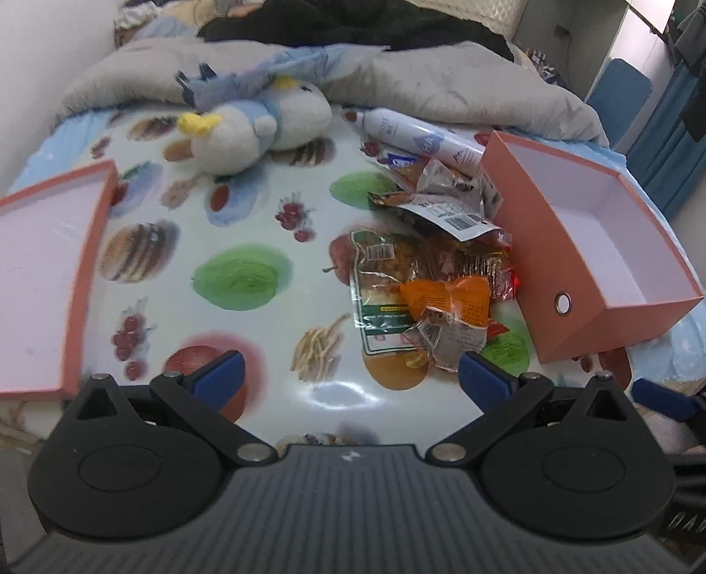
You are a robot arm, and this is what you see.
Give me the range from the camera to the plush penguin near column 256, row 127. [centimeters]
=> 38.4cm
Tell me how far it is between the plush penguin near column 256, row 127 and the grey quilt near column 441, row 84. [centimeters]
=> 47.6cm
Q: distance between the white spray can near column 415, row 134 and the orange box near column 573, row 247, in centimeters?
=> 32.8cm
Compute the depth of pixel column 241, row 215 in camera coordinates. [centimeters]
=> 40.0cm
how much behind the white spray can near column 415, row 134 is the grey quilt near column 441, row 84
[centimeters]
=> 12.8cm
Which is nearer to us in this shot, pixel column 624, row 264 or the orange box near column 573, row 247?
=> The orange box near column 573, row 247
